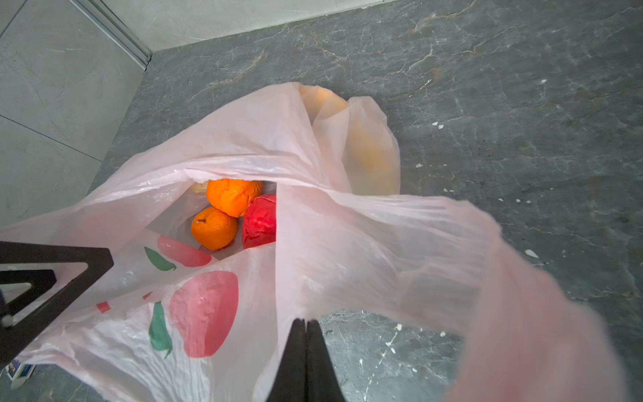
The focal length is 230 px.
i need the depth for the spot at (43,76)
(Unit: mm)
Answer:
456
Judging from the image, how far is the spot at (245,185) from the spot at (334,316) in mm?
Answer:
173
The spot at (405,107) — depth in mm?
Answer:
287
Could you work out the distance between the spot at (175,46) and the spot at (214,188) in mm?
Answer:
477
